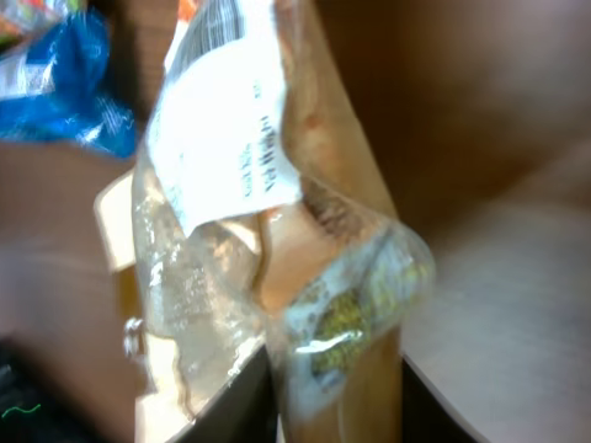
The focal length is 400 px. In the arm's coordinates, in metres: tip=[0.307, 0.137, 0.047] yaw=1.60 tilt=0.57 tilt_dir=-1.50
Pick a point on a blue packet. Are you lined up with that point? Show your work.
Blue packet: at (26, 96)
Spot straight below the gripper: (419, 259)
Offset right in the image ≈ -0.193 m
Offset up in the image ≈ 0.043 m
Image right, in the arm's axes = (cos(yaw), sin(yaw)) = (cos(1.60), sin(1.60)) = (-0.029, 1.000)
Image up, in the arm's axes = (-sin(yaw), cos(yaw)) = (-1.000, -0.029)
Move = offset right × image right + offset up × image up = -0.193 × (-0.029, 1.000) + 0.043 × (-1.000, -0.029) = (-0.037, -0.194) m
Goal = tip + move = (0.307, 0.137) + (-0.037, -0.194) = (0.270, -0.057) m
Distance to move = √((-0.037)² + (-0.194)²) = 0.197 m
Lined up (within 0.02 m)? 0.197 ≥ 0.02, so no
